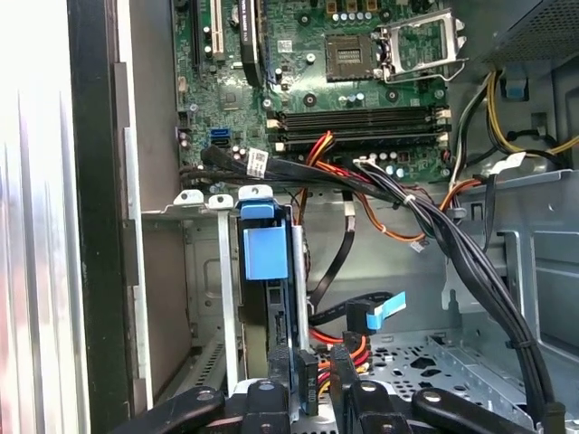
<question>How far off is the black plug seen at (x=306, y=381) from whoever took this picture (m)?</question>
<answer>0.16 meters</answer>
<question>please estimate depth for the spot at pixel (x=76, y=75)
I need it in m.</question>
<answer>0.17 meters</answer>
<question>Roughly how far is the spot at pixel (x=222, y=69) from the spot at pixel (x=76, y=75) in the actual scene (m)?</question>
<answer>0.18 meters</answer>
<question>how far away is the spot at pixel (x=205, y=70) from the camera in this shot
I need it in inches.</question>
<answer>13 inches</answer>
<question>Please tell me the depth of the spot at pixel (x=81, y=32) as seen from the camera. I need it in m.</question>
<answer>0.17 meters</answer>
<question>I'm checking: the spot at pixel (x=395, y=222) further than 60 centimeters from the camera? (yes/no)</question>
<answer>no</answer>
